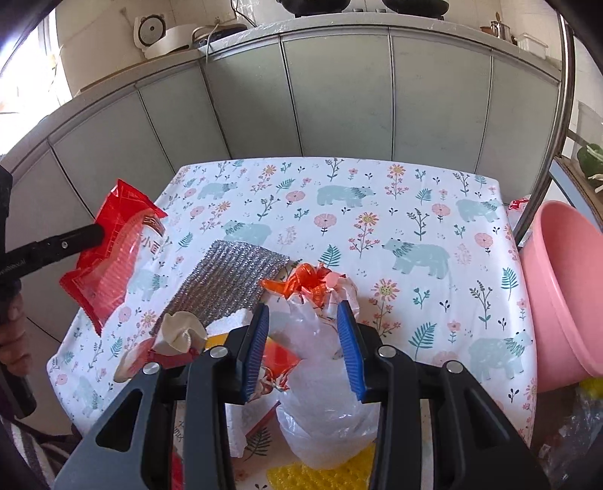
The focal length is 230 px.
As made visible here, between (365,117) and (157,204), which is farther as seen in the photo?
(365,117)

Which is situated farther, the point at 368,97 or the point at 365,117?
the point at 365,117

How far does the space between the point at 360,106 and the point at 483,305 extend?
0.846m

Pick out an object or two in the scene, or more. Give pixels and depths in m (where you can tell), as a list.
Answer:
- clear plastic bag (320,332)
- pink basin (565,287)
- crumpled white paper (181,334): 0.133 m
- orange ribbon (309,281): 0.156 m
- yellow mesh (320,479)
- table (415,211): 0.231 m

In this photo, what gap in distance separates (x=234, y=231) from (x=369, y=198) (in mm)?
158

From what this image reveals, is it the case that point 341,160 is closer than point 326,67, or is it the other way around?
point 341,160

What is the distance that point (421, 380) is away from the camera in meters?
0.064

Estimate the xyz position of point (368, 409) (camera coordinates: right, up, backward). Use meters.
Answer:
(0.030, -0.074, -0.086)

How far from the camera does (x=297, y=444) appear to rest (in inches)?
3.38

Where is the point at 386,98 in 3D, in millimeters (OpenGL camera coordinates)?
(314, 559, -693)

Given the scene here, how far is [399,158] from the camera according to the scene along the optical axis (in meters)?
0.872

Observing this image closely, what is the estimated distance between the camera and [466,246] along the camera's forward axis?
190 mm

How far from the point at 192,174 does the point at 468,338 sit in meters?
0.442

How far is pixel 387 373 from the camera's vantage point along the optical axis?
0.067m

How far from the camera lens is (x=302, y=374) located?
10.6 centimetres

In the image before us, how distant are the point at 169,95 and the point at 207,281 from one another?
2.763ft

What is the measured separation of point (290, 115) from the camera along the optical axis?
85.7cm

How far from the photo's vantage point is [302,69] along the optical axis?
26.90 inches
